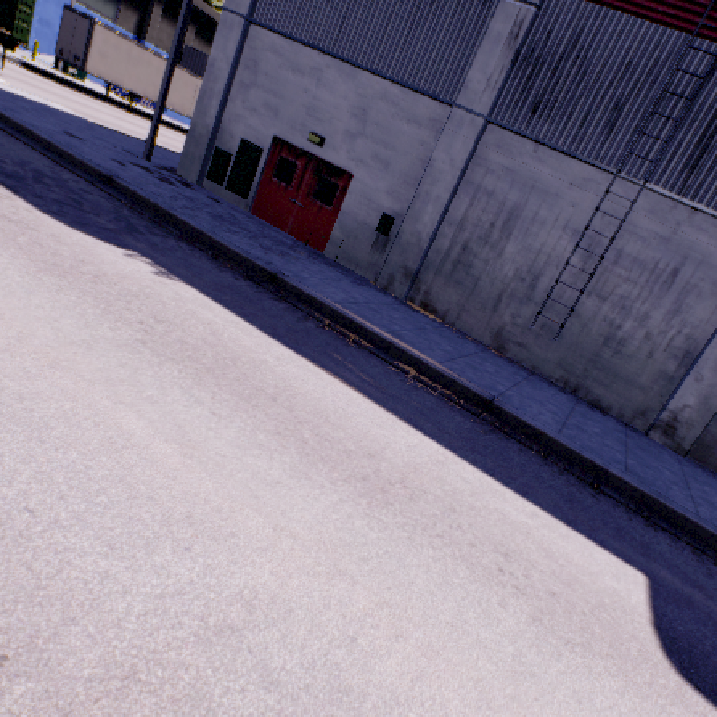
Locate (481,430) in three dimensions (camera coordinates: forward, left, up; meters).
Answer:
(7.99, -1.99, -1.16)

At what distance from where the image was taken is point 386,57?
14.1 m

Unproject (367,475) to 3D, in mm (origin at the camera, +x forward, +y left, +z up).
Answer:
(5290, -113, -1228)

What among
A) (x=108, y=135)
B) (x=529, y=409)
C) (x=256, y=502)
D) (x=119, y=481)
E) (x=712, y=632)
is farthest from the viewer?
(x=108, y=135)

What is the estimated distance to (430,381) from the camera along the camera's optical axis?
8970mm

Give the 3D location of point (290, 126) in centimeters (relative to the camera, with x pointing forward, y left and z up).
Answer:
(1572, 188, 668)

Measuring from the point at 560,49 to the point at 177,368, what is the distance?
11697mm

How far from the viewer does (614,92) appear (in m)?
11.6

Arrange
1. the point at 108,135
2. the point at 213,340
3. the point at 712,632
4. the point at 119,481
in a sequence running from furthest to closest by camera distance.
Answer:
the point at 108,135
the point at 213,340
the point at 712,632
the point at 119,481

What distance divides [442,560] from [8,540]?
315cm

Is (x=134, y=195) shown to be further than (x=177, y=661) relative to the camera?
Yes

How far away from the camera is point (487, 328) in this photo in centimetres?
1335

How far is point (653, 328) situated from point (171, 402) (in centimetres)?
1082

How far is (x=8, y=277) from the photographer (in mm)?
6245

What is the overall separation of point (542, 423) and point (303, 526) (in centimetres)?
594

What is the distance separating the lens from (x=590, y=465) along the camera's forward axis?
26.3 feet

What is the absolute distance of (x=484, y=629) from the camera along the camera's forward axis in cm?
380

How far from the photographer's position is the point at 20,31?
23.0 meters

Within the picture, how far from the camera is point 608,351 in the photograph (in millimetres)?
11969

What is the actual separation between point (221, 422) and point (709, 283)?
1104 cm

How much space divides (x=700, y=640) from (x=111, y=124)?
93.1ft

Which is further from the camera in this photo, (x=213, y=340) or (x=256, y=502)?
(x=213, y=340)

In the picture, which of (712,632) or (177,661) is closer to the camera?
(177,661)
